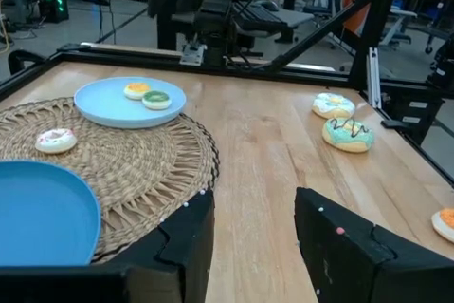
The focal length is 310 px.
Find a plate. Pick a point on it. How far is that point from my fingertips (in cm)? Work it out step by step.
Where the fingertips would meet: pixel (251, 196), depth ≈ 11.0 cm
Plate: pixel (103, 105), depth ≈ 52.4 cm
Ahead = object depth - fingertip depth = 52.4 - 11.0 = 41.4 cm
Right of the fingertips ≈ -21.5 cm
Down from the fingertips ≈ -8.2 cm
Distance = √(ahead² + right² + down²) = √(41.4² + (-21.5)² + (-8.2)²) = 47.4 cm
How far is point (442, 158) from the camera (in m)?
2.130
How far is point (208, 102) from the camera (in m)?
0.604
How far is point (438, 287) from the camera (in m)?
0.044
